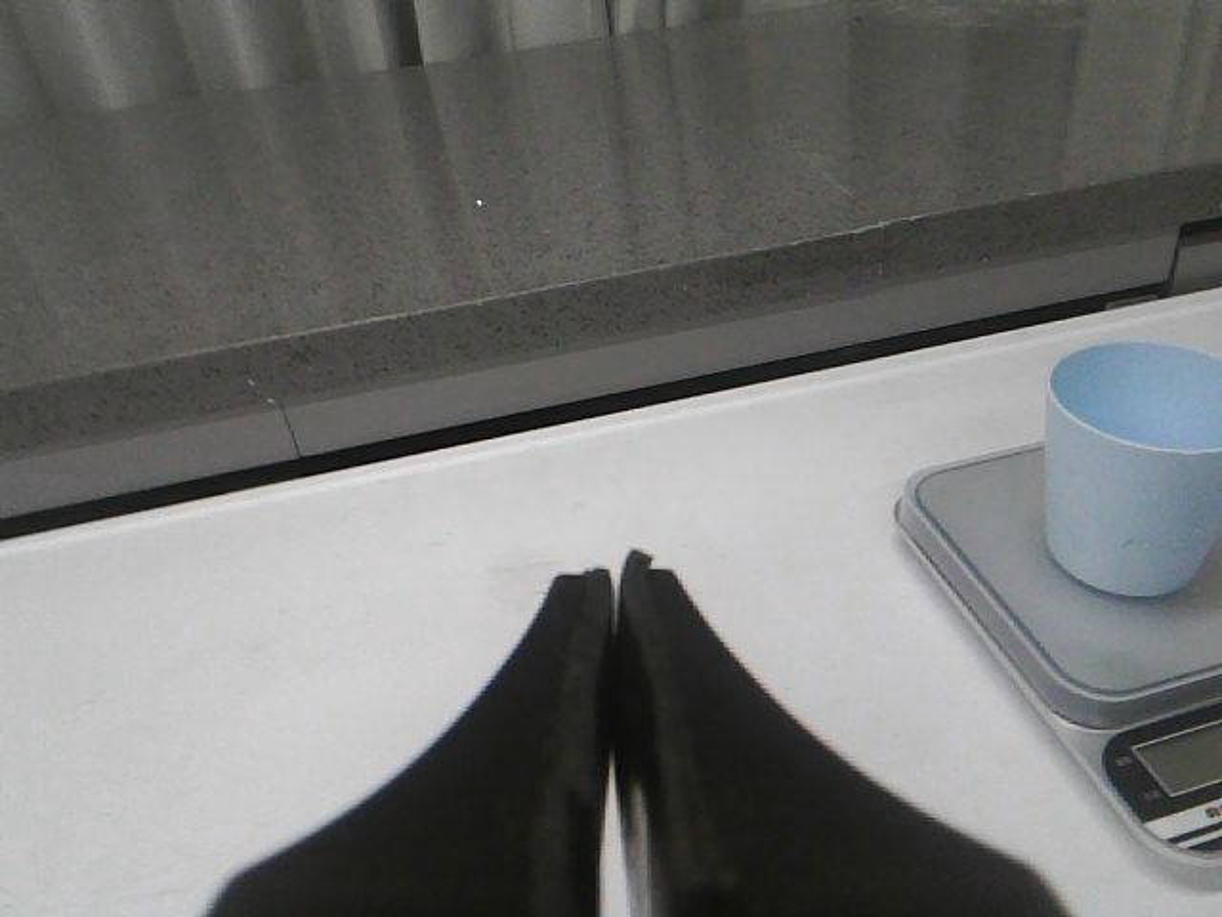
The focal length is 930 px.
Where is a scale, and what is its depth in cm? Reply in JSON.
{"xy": [1121, 673], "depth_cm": 34.9}
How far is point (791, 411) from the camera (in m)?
0.58
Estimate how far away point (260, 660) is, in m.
0.45
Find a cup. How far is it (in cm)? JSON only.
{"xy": [1135, 405], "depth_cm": 38.7}
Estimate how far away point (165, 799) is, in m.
0.39
